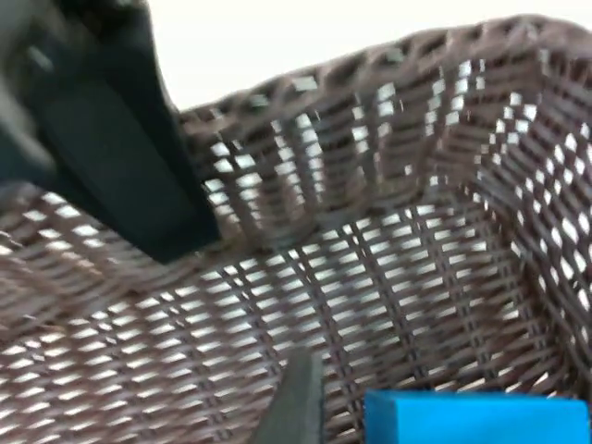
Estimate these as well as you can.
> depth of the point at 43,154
13.8 centimetres
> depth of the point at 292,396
9.6 centimetres
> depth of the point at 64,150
13.8 centimetres
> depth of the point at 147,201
15.9 centimetres
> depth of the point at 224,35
40.4 centimetres
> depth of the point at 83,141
13.8 centimetres
